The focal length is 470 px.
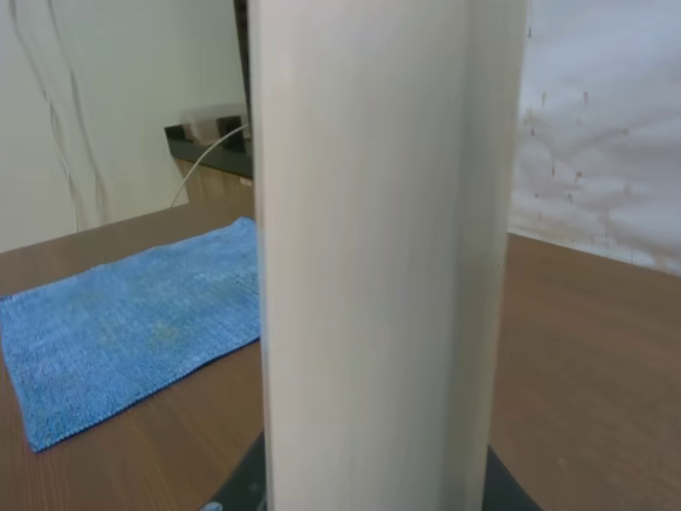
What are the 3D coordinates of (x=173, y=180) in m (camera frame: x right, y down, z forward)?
(-0.574, -0.257, 1.639)

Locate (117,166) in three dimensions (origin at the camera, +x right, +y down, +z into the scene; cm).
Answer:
(-70.8, -28.2, 151.3)

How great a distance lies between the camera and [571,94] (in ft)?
1.432

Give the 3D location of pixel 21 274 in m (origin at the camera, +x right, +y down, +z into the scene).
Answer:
(-0.395, 0.024, 0.595)

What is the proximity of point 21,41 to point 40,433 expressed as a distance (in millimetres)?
1370

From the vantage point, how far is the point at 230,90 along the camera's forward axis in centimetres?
170.1

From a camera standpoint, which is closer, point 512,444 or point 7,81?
point 512,444

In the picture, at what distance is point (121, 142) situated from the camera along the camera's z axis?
1.507 metres

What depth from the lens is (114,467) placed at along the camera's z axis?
0.930 feet

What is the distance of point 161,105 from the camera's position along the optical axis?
156.0cm

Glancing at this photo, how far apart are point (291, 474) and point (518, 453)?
230 millimetres

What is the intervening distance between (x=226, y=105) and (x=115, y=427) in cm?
155.6

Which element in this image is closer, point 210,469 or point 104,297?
point 210,469

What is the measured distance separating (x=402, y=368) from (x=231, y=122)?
5.262 feet

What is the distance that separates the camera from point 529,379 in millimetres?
304

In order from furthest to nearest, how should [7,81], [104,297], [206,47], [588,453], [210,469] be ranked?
[206,47] > [7,81] > [104,297] > [210,469] > [588,453]

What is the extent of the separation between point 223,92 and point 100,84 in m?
0.403

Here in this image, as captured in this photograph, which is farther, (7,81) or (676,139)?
(7,81)

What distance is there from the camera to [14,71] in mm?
1301

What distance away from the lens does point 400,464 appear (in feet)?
0.196

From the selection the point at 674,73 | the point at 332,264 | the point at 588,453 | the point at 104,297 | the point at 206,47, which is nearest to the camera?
the point at 332,264

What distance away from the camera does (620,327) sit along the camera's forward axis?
1.123 ft

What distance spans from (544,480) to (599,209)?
304mm
